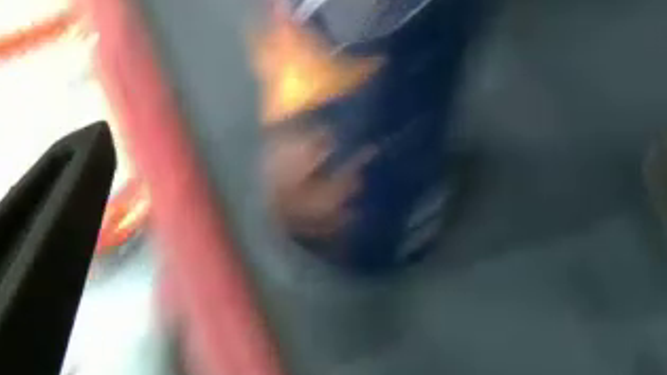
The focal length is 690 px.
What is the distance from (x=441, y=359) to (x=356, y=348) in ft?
0.09

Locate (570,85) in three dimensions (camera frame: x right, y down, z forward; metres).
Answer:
(0.100, -0.043, 0.290)

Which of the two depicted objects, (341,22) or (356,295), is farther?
(356,295)

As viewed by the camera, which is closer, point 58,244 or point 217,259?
point 58,244

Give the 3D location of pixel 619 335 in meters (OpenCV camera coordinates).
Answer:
(0.093, 0.048, 0.225)

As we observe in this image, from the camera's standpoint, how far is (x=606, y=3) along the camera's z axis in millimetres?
320

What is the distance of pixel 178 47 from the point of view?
11.90 inches

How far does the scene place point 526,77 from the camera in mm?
294

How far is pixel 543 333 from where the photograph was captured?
22.6 cm

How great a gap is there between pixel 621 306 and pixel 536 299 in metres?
0.03

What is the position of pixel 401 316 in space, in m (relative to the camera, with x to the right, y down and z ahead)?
(0.022, 0.043, 0.231)

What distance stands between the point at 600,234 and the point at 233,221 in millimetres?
132

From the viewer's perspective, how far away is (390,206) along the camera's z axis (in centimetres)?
21.5

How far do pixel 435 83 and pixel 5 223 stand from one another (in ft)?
0.39

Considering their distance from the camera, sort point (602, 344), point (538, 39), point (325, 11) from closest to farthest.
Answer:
1. point (325, 11)
2. point (602, 344)
3. point (538, 39)

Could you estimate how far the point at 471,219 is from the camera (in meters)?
0.25

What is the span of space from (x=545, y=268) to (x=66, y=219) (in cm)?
18.1

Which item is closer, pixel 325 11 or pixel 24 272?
pixel 24 272

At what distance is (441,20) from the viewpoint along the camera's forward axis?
167 mm

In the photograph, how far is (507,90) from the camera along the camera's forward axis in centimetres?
29.0

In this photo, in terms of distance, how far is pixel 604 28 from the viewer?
310mm

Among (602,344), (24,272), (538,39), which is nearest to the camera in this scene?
(24,272)

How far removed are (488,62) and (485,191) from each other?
0.07 meters
